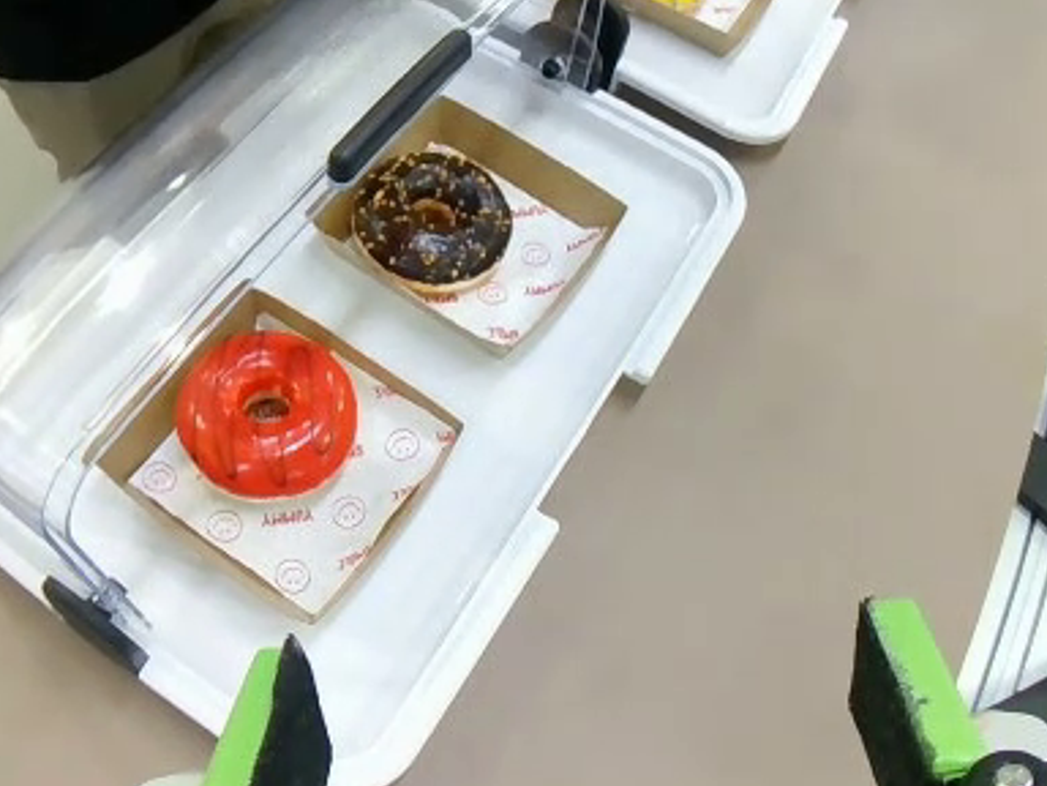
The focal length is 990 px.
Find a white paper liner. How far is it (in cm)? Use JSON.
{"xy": [309, 544], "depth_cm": 48.5}
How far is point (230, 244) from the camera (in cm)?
36.7
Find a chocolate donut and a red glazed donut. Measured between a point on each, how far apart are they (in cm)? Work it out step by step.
Chocolate donut: at (429, 211), depth ≈ 56.8 cm
Red glazed donut: at (265, 402), depth ≈ 49.6 cm
Gap in the image plane ≈ 13.3 cm
Depth gap = 56.8 − 49.6 = 7.2 cm
Distance = √(gap in the image plane² + depth gap²) = √(13.3² + 7.2²) = 15.1 cm
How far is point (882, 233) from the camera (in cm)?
65.2
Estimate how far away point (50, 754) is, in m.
0.421
